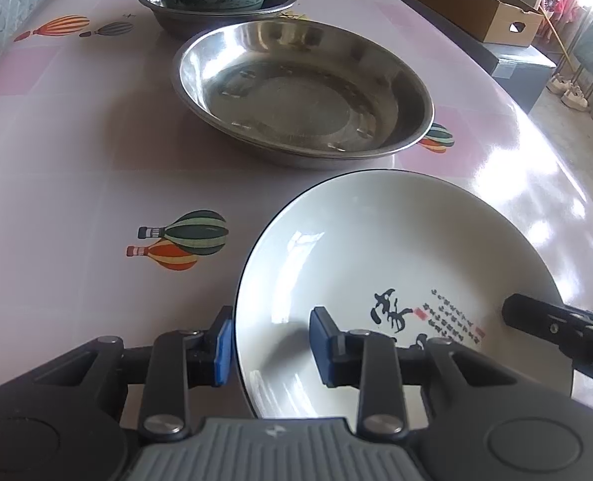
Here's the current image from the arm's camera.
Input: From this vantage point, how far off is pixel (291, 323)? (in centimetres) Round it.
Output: 16 cm.
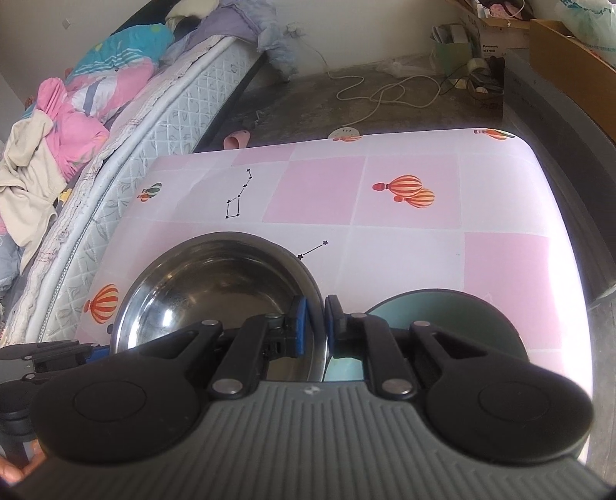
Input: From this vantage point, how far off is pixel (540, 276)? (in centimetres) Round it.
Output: 17 cm.
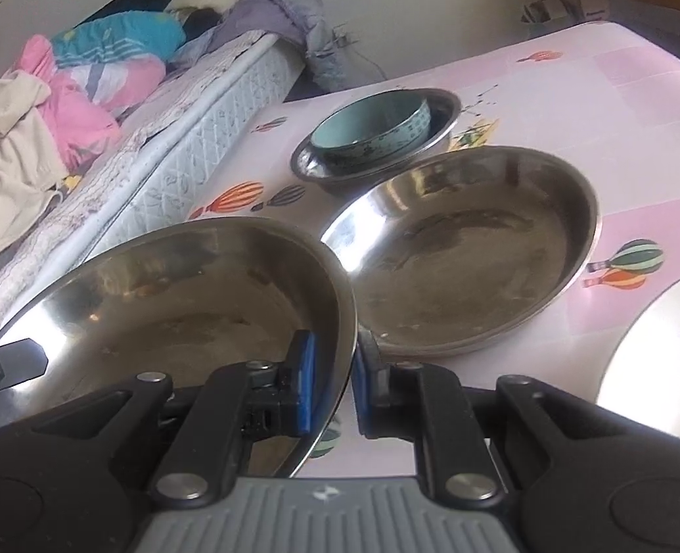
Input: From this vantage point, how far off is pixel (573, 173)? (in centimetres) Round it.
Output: 29 cm.
